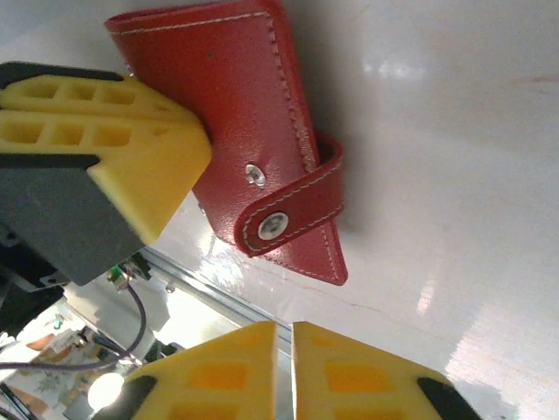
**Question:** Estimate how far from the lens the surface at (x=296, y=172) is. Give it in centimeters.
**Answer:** 11.0

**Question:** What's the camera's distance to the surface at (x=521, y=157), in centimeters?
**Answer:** 8.8

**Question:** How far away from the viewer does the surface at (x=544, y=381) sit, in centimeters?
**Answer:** 14.8

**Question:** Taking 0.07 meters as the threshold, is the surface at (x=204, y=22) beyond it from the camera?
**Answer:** Yep

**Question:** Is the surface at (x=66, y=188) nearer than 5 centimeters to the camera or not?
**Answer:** Nope

